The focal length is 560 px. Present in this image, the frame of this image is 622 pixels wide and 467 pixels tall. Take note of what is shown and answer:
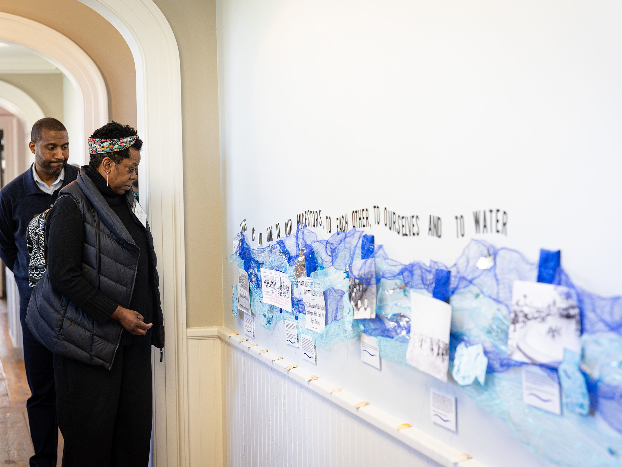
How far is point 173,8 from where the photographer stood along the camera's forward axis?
2559mm

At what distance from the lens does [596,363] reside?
896 millimetres

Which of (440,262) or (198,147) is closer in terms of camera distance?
(440,262)

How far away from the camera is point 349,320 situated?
1.55 m

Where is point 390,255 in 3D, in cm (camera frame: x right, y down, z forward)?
(20, 5, 139)

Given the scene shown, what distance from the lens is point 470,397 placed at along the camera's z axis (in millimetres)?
1161

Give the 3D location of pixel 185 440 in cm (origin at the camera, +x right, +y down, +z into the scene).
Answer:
(-59, 97, 265)

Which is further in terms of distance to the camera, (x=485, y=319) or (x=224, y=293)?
(x=224, y=293)

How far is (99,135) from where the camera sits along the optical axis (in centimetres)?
218

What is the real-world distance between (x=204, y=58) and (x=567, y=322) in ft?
6.96

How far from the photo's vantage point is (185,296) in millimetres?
2602

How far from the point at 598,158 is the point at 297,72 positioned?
3.80 feet

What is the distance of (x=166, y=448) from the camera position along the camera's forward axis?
2.63 meters

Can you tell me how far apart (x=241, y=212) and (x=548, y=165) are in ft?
5.21

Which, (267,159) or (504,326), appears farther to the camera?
(267,159)

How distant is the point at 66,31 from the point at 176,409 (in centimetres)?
295

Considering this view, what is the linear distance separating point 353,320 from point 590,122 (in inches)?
32.6

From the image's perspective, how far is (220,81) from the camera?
257 cm

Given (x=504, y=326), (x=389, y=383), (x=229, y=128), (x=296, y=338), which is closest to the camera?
(x=504, y=326)

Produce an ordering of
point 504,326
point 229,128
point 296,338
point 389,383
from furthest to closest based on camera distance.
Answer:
point 229,128
point 296,338
point 389,383
point 504,326

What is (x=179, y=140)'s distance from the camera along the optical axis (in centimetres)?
256

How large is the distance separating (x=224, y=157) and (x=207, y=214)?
28 centimetres

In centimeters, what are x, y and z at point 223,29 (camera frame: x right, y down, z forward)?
(-39, -91, 252)
